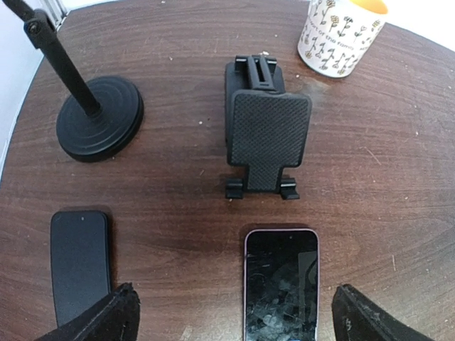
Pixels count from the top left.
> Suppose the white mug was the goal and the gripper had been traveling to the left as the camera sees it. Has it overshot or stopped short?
overshot
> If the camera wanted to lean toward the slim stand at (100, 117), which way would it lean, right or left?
left
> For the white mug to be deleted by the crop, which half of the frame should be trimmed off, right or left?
right
